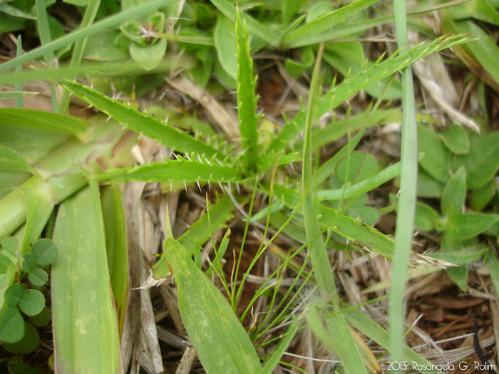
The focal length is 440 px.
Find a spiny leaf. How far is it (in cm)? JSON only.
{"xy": [246, 97], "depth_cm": 12.2}
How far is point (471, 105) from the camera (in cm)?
16.0
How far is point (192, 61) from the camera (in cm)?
15.0
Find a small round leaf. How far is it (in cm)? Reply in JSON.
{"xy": [25, 341], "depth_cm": 12.2}
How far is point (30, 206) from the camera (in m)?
0.117
